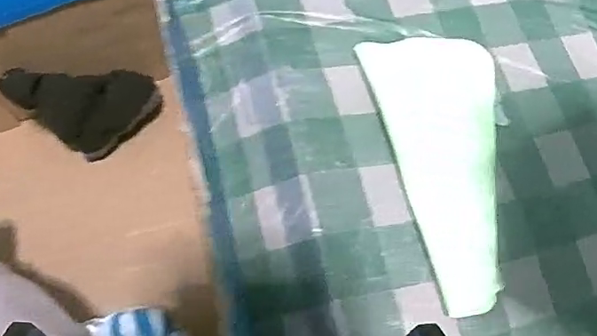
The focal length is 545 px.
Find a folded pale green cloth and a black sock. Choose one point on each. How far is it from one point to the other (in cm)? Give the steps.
Folded pale green cloth: pixel (443, 171), depth ≈ 27.5 cm
Black sock: pixel (84, 104), depth ≈ 29.8 cm
Offset across the image ≈ 20.0 cm
Depth offset = 29.8 - 27.5 = 2.3 cm
Distance = sqrt(offset across the image^2 + depth offset^2) = sqrt(20.0^2 + 2.3^2) = 20.1 cm
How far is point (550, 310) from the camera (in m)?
0.245
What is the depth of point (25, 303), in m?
0.220
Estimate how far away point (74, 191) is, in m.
0.318
